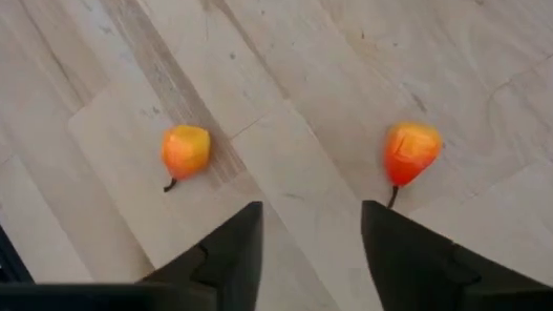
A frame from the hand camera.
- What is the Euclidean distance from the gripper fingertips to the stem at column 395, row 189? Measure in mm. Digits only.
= 109
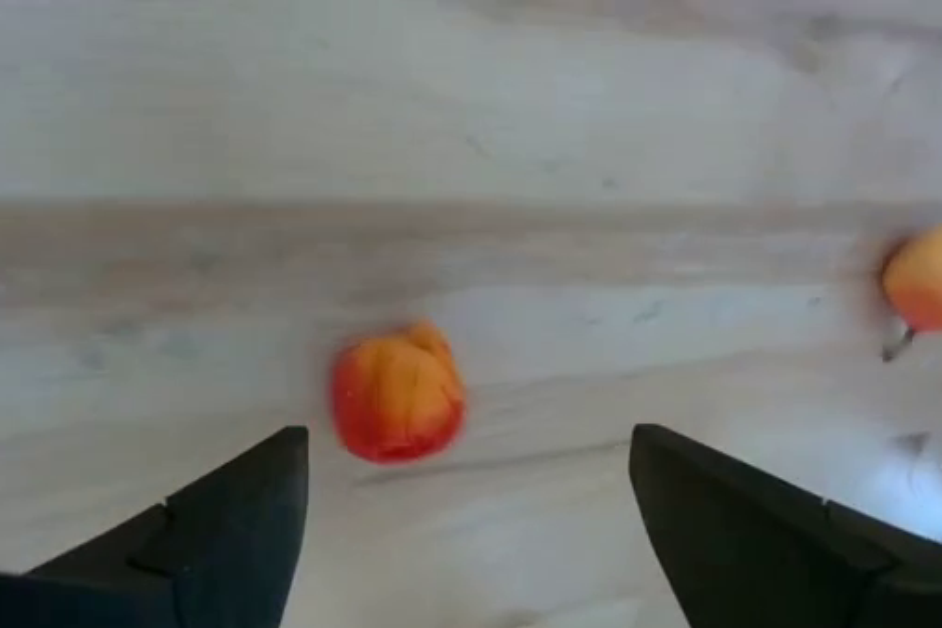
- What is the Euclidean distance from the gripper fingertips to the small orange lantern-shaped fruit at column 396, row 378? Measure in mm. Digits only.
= 20
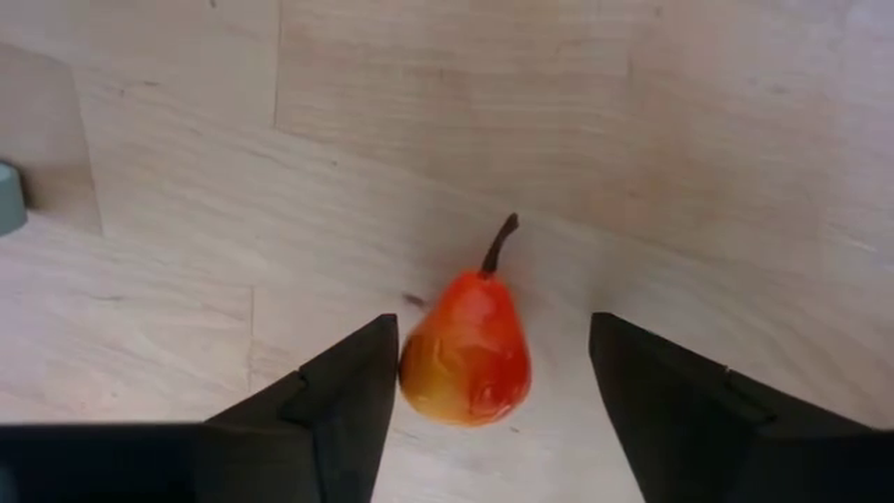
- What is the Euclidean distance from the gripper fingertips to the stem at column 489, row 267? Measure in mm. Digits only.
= 16
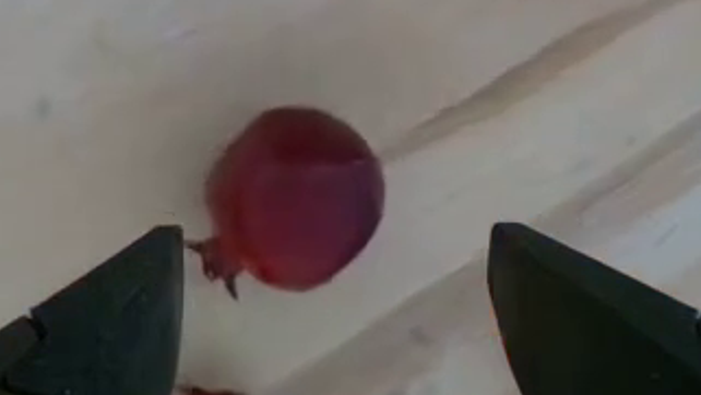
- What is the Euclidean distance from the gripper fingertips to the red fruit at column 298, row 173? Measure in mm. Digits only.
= 70
